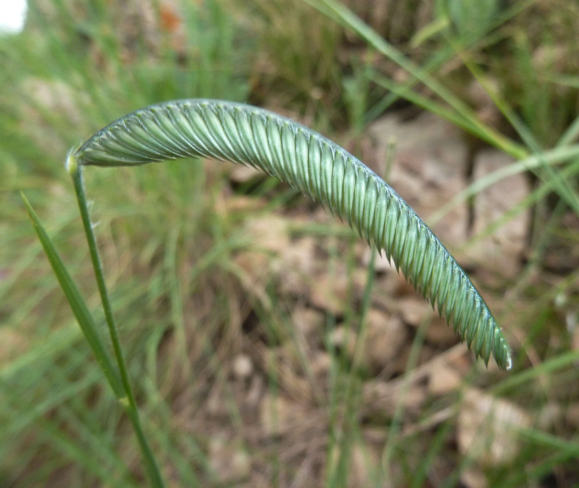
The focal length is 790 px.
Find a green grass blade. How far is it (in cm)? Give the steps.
Position in the image: (76, 306)
Edge pixels: (21, 193), (121, 398)
Size in the image = √((121 - 21)² + (398 - 193)²) = 228 px
Physical size ≈ 3.6 cm
Depth = focal length × physical size / size in the image = 790 × 3.6 / 228 = 12.5 cm
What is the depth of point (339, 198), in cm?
10.3
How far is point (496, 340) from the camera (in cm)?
10.5
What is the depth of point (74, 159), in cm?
10.8
